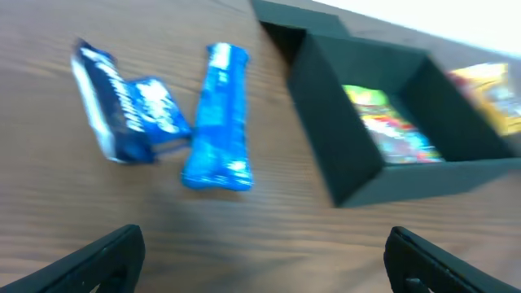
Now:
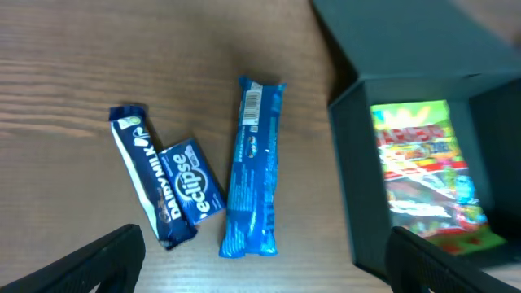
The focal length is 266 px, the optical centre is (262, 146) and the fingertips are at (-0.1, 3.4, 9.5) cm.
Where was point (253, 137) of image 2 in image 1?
[223, 73]
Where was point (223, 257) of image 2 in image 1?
[189, 182]
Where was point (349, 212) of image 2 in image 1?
[319, 157]
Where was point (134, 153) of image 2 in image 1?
[93, 71]
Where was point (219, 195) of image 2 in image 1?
[186, 123]
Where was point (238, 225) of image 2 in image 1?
[209, 140]
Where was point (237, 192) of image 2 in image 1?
[206, 112]
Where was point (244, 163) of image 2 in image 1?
[214, 90]
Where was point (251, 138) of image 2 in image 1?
[222, 73]
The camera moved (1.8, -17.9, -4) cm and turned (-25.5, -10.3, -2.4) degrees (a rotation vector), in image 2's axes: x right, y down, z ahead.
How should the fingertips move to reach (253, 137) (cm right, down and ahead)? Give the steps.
Match in image 1: (223, 73)
Lens distortion: small
Corrected for the turn = (223, 73) rotated by (25.5, 10.3, 2.4) degrees = (275, -83)
Parallax in y = -83 - 137 = -220 px
Pixels from centre = -83 - 146 = -229 px
Depth = (focal length · move down - pixels from centre · move ahead) / parallax = (266 · (-17.9) - (-229) · (-4)) / (-220) = (-4761.4 - 916) / (-220) = -5677.4 / (-220) = 25.8 cm
Right of the camera = (x - centre x) · depth / focal length = (253 - 262) · 25.8 / 266 = -0.9 cm
Down from the camera = (y - centre y) · depth / focal length = (137 - 146) · 25.8 / 266 = -0.9 cm
From the fingertips = (right, down, depth) - fingertips = (-0.9, -0.9, 25.8) - (-0.1, 3.4, 9.5) = (-0.8, -4.3, 16.3) cm
Would closing now pinch that exact spot? no
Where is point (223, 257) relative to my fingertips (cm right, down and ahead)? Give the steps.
Match in image 1: (189, 182)
Lens distortion: small
Corrected for the turn = (189, 182) rotated by (25.5, 10.3, 2.4) degrees = (238, 59)
Parallax in y = 59 - 257 = -198 px
Pixels from centre = 59 - 146 = -87 px
Depth = (focal length · move down - pixels from centre · move ahead) / parallax = (266 · (-17.9) - (-87) · (-4)) / (-198) = (-4761.4 - 348) / (-198) = -5109.4 / (-198) = 25.8 cm
Right of the camera = (x - centre x) · depth / focal length = (223 - 262) · 25.8 / 266 = -3.8 cm
Down from the camera = (y - centre y) · depth / focal length = (257 - 146) · 25.8 / 266 = 10.8 cm
From the fingertips = (right, down, depth) - fingertips = (-3.8, 10.8, 25.8) - (-0.1, 3.4, 9.5) = (-3.7, 7.4, 16.3) cm
Would closing now pinch that exact spot? no
